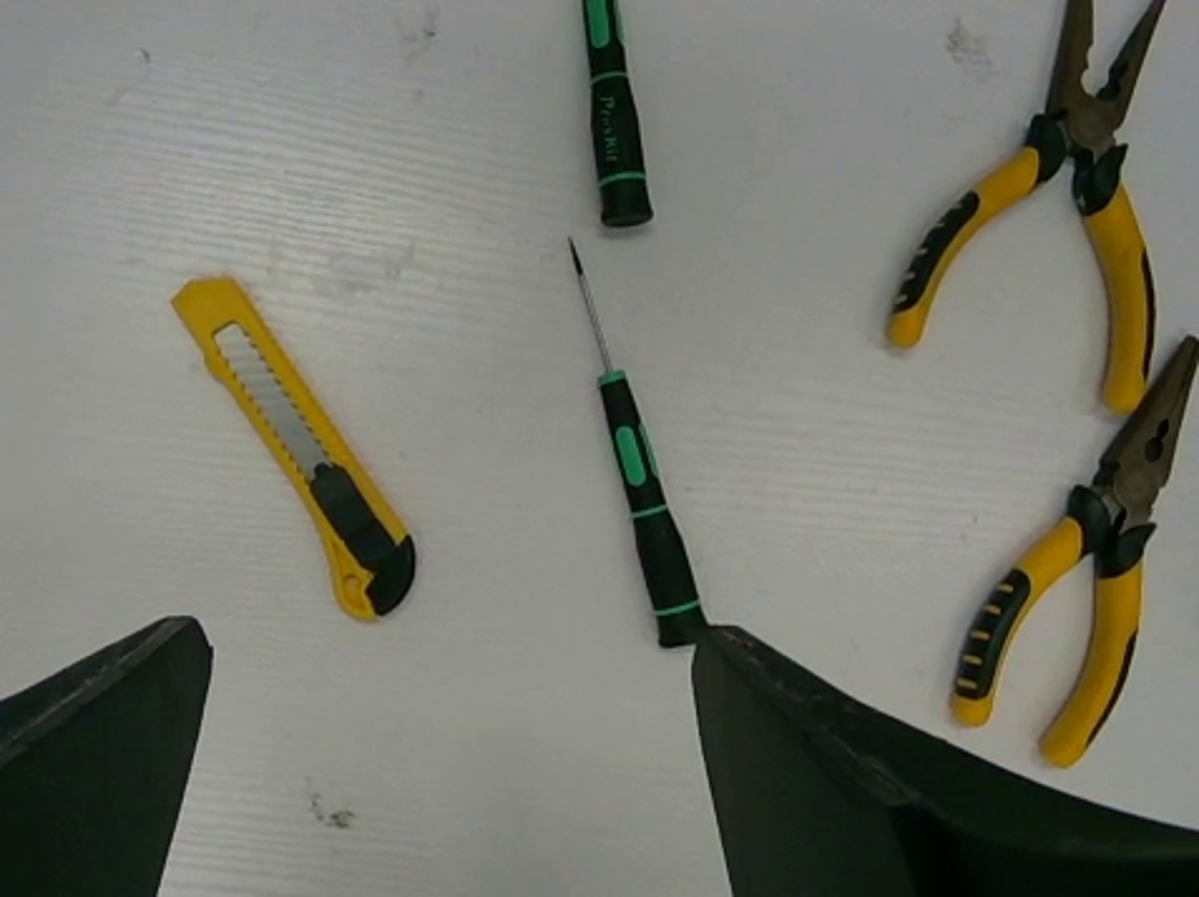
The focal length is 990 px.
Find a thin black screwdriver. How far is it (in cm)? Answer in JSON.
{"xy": [664, 566], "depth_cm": 33.7}
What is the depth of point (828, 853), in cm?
9.4
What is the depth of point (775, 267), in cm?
34.7
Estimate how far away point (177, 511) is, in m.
0.33
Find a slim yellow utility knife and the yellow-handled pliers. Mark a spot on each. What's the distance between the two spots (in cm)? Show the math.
Slim yellow utility knife: pixel (363, 538), depth ≈ 32.9 cm
Yellow-handled pliers: pixel (1079, 124), depth ≈ 34.3 cm
Gap across the image ≈ 29.1 cm
Depth gap = 34.3 - 32.9 = 1.4 cm
Straight-line distance = √(gap across the image² + depth gap²) = √(29.1² + 1.4²) = 29.1 cm
